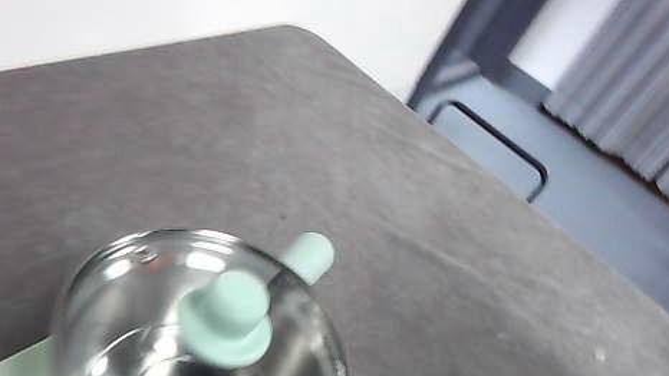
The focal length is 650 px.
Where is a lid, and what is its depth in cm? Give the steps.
Location: (246, 363)
Opposite edges: (56, 370), (343, 357)
Apparent span = √((343 - 56)² + (370 - 357)²) = 287 px
Physical span ≈ 15.0 cm
Depth = focal length × physical span / apparent span = 650 × 15.0 / 287 = 34.0 cm
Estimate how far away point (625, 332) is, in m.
0.75
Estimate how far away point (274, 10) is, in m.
0.92
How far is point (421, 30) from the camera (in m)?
1.36
